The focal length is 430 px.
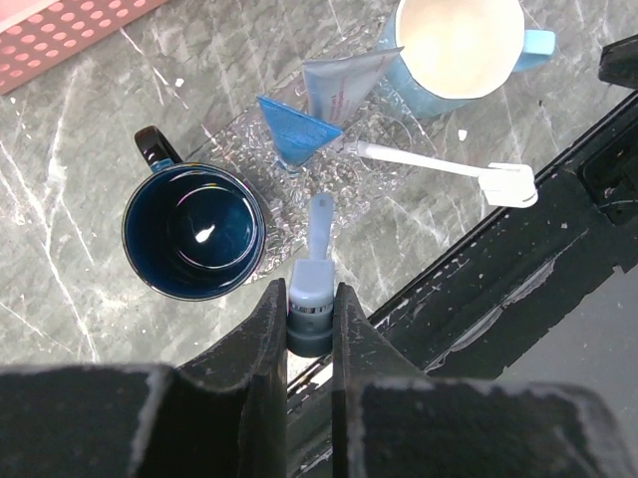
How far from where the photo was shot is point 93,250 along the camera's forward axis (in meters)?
0.359

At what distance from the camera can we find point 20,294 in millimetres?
357

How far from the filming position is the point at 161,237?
1.099 feet

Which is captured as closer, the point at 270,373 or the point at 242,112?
the point at 270,373

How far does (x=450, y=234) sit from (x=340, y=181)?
0.110 metres

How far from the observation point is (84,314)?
0.363m

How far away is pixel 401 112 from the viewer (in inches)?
14.48

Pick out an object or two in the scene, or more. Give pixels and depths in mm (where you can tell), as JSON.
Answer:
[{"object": "blue toothpaste", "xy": [293, 130], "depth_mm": 239}, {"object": "clear tray", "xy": [247, 149]}, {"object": "pale toothbrush", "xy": [320, 220]}]

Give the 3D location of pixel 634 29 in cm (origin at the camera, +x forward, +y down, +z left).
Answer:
(38.4, -19.5, -29.2)

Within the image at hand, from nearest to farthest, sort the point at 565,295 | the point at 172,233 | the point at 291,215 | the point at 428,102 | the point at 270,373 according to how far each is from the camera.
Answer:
the point at 270,373 < the point at 428,102 < the point at 172,233 < the point at 291,215 < the point at 565,295

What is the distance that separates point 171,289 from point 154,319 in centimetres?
10.4

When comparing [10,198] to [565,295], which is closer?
[10,198]

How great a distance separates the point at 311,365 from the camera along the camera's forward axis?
79mm

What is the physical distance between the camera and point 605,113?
388mm

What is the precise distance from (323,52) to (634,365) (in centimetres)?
42.1

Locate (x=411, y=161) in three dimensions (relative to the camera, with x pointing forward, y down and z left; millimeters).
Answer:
(279, -50, -60)

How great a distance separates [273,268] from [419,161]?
0.161 metres

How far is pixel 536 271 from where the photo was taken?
0.391m
